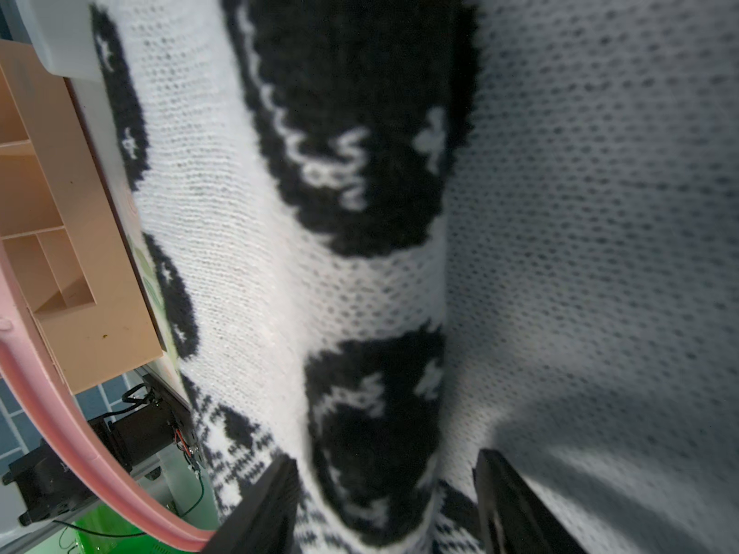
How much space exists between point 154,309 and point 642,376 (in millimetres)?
453

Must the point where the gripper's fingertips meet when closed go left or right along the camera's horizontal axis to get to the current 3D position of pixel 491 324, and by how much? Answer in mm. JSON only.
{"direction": "right", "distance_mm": 29}

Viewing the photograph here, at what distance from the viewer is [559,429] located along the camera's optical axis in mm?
78

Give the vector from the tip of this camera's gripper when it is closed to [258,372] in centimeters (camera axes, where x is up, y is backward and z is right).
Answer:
(1.8, -3.1, -4.8)

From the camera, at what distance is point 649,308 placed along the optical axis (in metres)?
0.060

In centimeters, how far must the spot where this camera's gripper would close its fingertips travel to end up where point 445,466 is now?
2.9

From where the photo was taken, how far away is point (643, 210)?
5.6 centimetres

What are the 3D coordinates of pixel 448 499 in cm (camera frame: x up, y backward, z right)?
(-7.6, -11.1, 2.9)

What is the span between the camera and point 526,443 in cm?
8.5

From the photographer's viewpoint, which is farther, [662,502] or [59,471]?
[59,471]

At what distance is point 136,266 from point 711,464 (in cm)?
47.5

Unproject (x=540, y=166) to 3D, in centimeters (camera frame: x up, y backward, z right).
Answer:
(2.2, -6.5, 3.6)

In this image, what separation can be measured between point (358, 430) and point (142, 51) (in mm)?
121

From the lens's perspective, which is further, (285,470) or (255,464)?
(255,464)

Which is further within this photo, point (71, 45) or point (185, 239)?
point (71, 45)

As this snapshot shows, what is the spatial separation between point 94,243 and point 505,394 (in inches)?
17.18

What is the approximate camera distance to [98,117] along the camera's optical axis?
0.317 metres

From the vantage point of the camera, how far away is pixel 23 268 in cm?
34.9

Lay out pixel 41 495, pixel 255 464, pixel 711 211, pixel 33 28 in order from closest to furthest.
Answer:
pixel 711 211, pixel 255 464, pixel 33 28, pixel 41 495

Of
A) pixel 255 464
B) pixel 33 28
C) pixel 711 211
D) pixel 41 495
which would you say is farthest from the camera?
pixel 41 495

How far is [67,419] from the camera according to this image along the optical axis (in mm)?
160

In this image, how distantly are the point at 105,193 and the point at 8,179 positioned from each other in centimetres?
9.0

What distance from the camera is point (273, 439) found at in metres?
0.129

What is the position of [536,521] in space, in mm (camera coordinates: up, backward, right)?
(-47, -61, 34)

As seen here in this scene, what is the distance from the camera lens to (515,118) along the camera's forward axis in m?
0.066

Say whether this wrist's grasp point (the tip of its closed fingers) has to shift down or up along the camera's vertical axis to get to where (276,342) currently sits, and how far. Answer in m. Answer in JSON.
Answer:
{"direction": "up", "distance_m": 0.032}
